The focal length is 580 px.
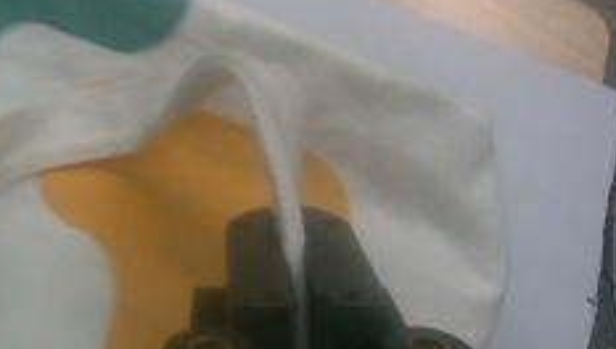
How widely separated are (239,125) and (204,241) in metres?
0.04

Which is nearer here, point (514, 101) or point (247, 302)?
point (247, 302)

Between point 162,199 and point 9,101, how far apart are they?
6.7 cm

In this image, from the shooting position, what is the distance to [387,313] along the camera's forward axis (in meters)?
0.08

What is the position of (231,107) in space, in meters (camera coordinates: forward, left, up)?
(0.189, 0.026, 0.022)

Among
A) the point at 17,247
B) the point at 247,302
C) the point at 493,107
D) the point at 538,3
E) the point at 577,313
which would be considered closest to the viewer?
the point at 247,302

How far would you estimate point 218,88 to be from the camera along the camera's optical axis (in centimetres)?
18.5

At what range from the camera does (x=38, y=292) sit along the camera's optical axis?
0.546ft

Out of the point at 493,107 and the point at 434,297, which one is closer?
the point at 434,297

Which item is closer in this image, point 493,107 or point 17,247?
point 17,247

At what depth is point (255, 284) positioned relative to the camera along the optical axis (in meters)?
0.08

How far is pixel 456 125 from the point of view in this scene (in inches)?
7.10

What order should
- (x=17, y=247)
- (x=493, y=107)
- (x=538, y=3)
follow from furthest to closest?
1. (x=538, y=3)
2. (x=493, y=107)
3. (x=17, y=247)

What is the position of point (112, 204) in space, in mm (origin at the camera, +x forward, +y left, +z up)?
(182, 64, -10)

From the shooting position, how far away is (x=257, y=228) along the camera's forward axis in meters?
0.11

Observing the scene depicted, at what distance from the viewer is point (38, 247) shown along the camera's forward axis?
173 mm

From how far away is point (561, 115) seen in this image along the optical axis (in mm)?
290

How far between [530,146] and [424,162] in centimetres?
11.1

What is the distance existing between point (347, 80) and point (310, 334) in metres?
0.11

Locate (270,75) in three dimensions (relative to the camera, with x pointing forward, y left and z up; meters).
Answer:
(0.181, 0.012, 0.030)

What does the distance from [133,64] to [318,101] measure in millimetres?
63

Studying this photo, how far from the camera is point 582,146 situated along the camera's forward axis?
28.1 centimetres

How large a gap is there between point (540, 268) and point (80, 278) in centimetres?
17.4
